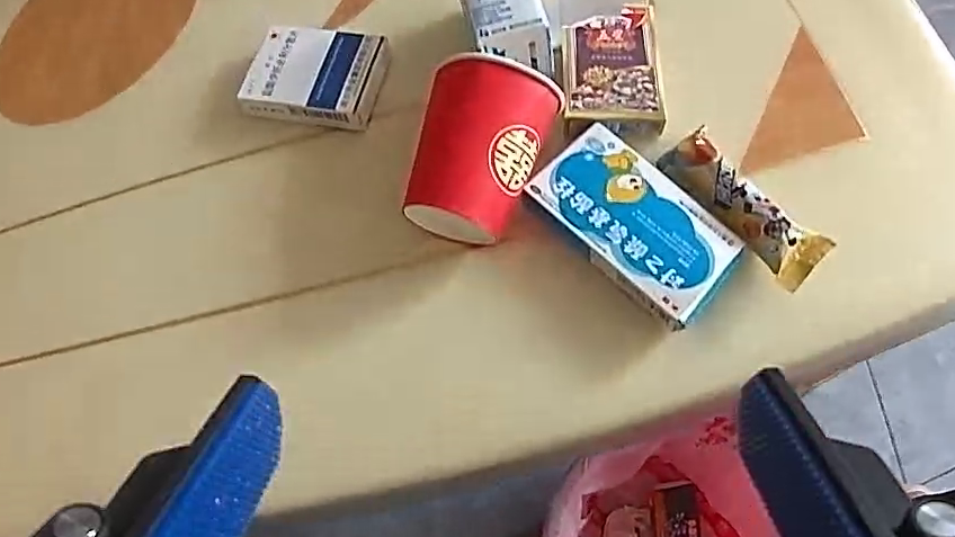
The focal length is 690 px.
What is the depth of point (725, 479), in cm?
63.5
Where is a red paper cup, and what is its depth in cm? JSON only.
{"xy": [492, 112], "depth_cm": 34.5}
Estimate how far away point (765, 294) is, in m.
0.361
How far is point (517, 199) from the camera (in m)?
0.356
